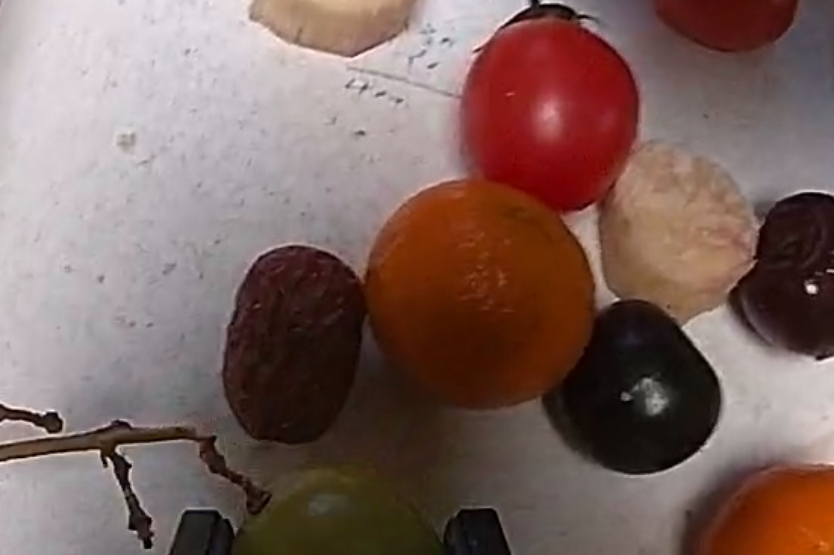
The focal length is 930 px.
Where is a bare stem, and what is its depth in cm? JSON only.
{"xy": [35, 445], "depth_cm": 14.0}
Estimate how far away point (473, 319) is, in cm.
12.8
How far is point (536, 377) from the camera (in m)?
0.132
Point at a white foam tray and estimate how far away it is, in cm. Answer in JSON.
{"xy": [111, 153], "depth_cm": 15.6}
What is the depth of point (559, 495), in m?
0.150
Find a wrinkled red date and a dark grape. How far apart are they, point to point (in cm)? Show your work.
Wrinkled red date: pixel (292, 342), depth ≈ 13.4 cm
Dark grape: pixel (633, 387), depth ≈ 13.8 cm
Difference across the image ≈ 5.2 cm
Depth difference = 13.8 - 13.4 = 0.4 cm
Straight-line distance = √(difference across the image² + depth difference²) = √(5.2² + 0.4²) = 5.2 cm
